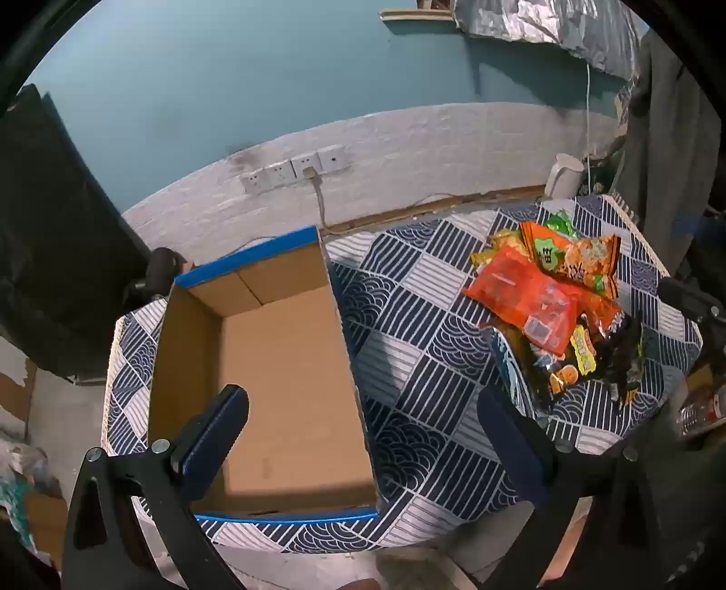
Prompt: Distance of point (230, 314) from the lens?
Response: In camera coordinates, point (230, 314) has a depth of 40.6 centimeters.

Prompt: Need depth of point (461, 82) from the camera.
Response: From the lens, point (461, 82) is about 58.1 centimeters away.

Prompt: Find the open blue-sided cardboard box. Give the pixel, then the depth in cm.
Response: (281, 363), 34.9 centimeters

